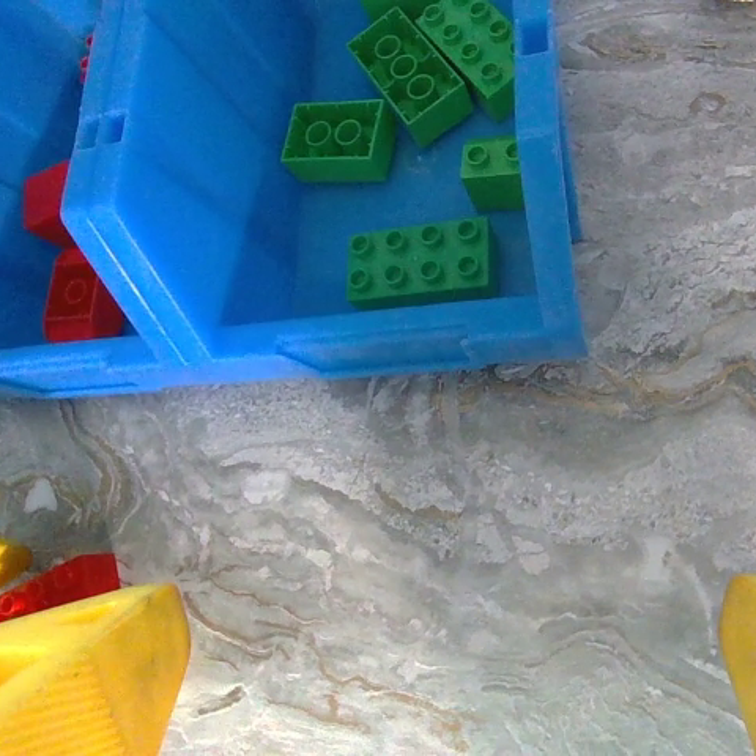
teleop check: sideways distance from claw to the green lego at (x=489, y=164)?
1.7cm to the right

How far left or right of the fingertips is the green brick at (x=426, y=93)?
1.0cm to the left

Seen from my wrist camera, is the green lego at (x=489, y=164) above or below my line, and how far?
4.4cm up

